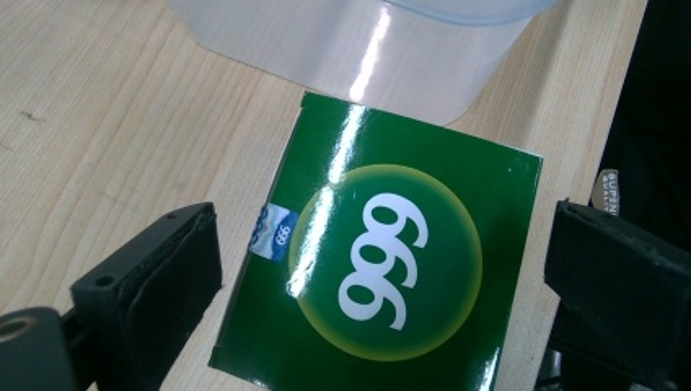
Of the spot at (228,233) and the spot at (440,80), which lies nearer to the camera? spot at (440,80)
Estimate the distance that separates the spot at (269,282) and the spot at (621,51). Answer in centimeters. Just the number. 22.2
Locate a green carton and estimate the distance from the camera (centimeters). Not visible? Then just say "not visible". (370,251), 10.0 centimetres
